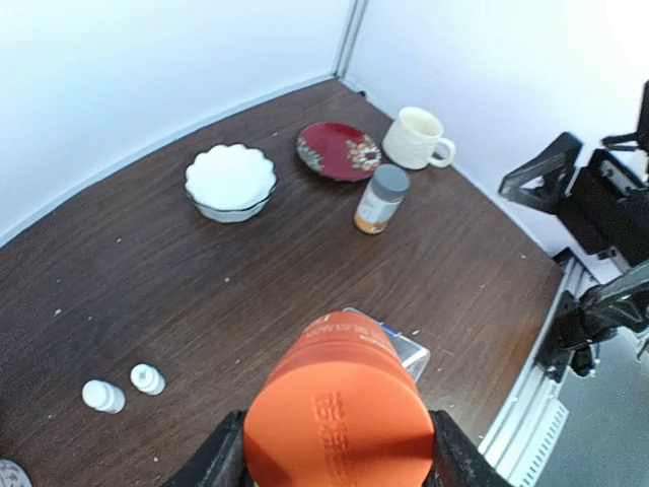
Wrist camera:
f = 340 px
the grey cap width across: 4.9 cm.
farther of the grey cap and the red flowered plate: The red flowered plate.
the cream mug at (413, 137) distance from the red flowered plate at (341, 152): 13.6 cm.
